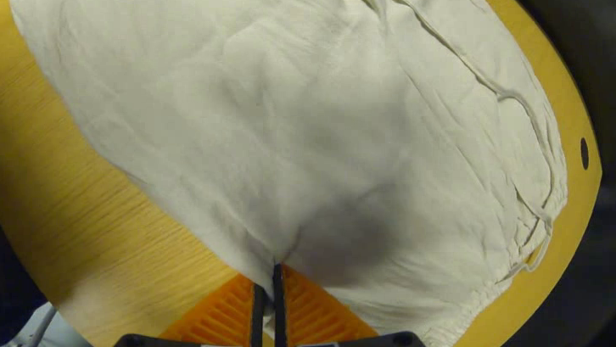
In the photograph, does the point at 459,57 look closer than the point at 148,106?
No

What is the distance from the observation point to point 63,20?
105mm

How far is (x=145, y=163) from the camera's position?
0.398 feet

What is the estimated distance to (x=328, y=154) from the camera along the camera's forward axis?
13.7 centimetres

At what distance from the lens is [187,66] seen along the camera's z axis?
0.415 feet

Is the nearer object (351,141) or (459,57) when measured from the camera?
(351,141)

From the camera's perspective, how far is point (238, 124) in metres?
0.130

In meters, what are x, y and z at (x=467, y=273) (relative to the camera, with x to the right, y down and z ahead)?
(0.111, 0.077, 0.149)

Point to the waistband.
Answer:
(484, 294)

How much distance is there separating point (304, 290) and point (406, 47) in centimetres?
17.4

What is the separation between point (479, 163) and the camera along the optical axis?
6.36 inches

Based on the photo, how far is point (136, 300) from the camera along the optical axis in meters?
0.121

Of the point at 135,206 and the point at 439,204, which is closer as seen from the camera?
the point at 135,206

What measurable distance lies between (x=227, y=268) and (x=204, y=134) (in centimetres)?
8.2

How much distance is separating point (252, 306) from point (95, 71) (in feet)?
0.561

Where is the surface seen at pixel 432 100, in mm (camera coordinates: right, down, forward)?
(82, -51, 157)

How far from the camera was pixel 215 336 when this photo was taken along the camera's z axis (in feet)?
0.255

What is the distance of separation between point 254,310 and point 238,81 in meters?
0.126
